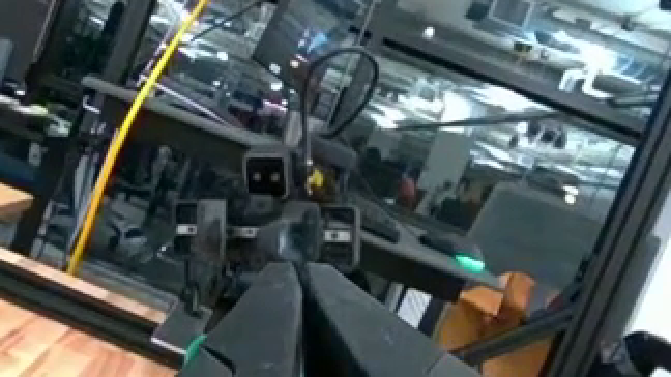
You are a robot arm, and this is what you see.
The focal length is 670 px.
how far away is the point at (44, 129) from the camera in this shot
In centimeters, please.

206.0 cm

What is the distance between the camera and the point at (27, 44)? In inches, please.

122.4 in

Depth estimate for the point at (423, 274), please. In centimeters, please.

116.2 cm

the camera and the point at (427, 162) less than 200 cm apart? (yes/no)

no

